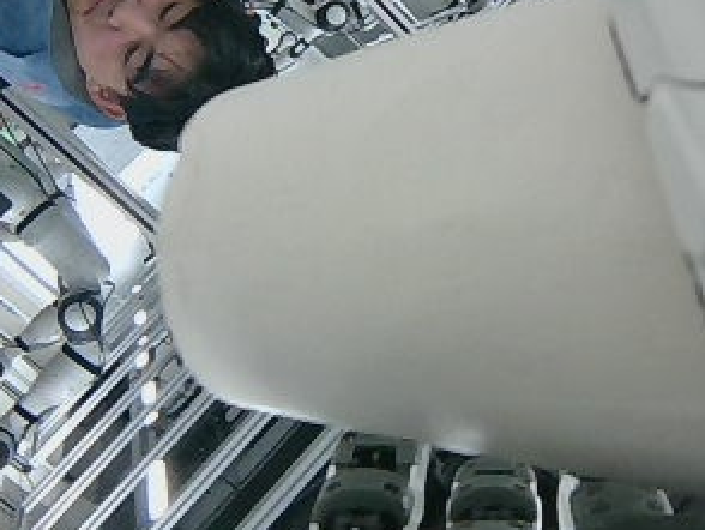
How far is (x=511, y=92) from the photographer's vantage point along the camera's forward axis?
11.2 cm

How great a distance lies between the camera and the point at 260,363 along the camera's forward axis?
14.1 cm

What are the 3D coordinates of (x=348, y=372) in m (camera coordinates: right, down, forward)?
(0.000, 0.012, 0.131)

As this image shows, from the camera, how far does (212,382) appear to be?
153 millimetres

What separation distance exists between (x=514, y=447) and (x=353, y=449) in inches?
1.51

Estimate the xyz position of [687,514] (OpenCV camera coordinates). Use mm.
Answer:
(38, 28, 124)

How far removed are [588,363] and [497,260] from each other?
0.014 m

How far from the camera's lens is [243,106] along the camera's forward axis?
0.146 metres

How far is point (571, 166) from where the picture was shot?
0.106 metres

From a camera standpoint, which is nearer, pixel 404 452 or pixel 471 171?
pixel 471 171

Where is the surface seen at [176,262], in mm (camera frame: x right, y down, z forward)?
(-22, 0, 147)

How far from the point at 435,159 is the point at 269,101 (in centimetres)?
3.2

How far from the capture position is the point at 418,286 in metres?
0.119

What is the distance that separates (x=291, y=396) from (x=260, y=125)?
0.111 ft

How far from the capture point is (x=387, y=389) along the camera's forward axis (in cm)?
12.8

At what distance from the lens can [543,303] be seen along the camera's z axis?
108mm

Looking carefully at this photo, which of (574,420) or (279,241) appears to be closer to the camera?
(574,420)

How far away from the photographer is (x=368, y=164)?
12.5cm

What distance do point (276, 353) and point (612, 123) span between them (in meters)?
0.054
